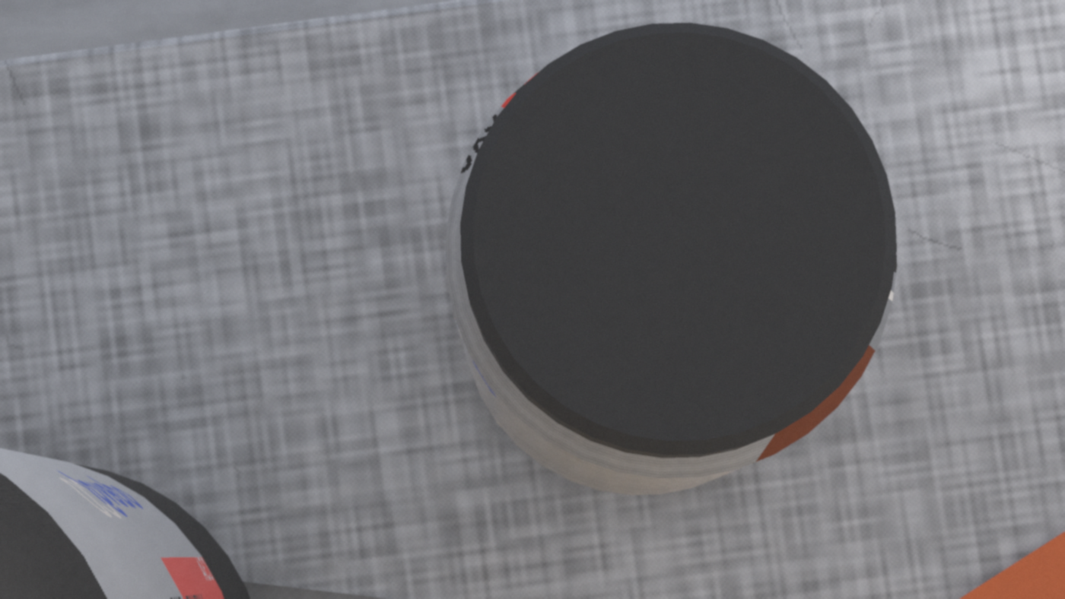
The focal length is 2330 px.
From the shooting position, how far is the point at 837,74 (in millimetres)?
483

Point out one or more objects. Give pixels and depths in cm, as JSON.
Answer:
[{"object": "jar", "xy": [669, 257], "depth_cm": 34.9}]

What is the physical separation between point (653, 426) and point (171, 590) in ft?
0.281

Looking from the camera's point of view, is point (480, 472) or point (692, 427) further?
point (480, 472)

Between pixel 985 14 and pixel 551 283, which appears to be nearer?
pixel 551 283

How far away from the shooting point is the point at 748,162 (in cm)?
35.1

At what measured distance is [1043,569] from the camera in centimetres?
47.0

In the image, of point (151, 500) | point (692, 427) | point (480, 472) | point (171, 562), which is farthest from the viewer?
point (480, 472)

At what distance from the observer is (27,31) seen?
0.909m

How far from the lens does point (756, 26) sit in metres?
0.484

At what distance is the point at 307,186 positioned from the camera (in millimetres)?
480

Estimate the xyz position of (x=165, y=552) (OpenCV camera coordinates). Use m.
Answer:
(-0.062, 0.043, 0.392)

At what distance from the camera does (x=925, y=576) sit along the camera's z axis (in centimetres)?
47.2

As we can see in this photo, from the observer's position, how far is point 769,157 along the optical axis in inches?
13.82

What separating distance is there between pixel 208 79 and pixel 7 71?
0.042 meters

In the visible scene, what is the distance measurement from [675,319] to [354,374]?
140 mm

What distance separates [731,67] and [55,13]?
1.902ft

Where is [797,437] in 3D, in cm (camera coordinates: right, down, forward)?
(4.2, 2.2, 36.6)
